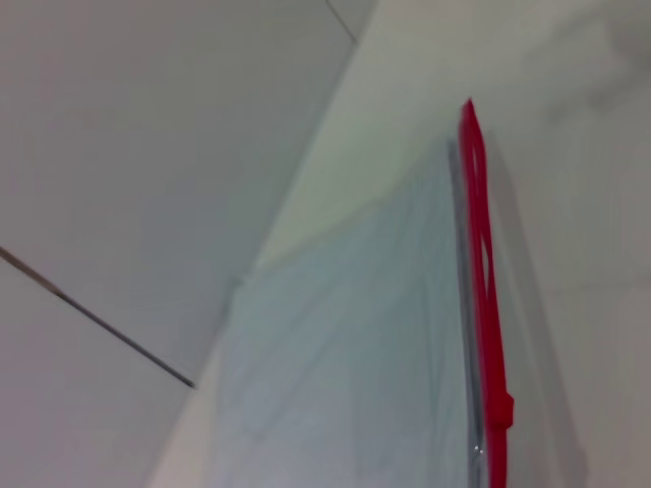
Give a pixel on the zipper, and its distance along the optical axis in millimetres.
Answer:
(x=486, y=295), 306 millimetres
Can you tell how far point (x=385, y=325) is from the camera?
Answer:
approximately 340 millimetres
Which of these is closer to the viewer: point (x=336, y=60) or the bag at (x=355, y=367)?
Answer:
the bag at (x=355, y=367)
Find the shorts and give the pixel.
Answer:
not in the image
